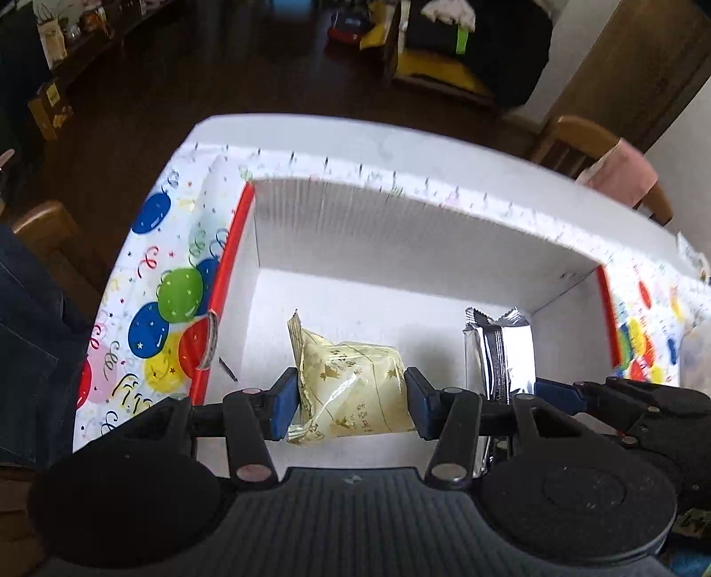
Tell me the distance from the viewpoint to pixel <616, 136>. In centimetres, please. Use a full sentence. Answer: The camera is separated from pixel <616, 136> by 168.5 cm.
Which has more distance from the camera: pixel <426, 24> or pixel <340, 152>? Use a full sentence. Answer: Between pixel <340, 152> and pixel <426, 24>, the greater distance from the camera belongs to pixel <426, 24>.
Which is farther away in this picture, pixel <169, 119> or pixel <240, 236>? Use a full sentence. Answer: Depth comparison of pixel <169, 119> and pixel <240, 236>: the farther is pixel <169, 119>.
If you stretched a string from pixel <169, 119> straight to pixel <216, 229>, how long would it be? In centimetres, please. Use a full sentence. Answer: The vector from pixel <169, 119> to pixel <216, 229> has a length of 153.8 cm.
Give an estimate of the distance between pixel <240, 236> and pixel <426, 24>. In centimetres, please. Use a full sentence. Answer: The estimated distance from pixel <426, 24> to pixel <240, 236> is 166.6 cm.
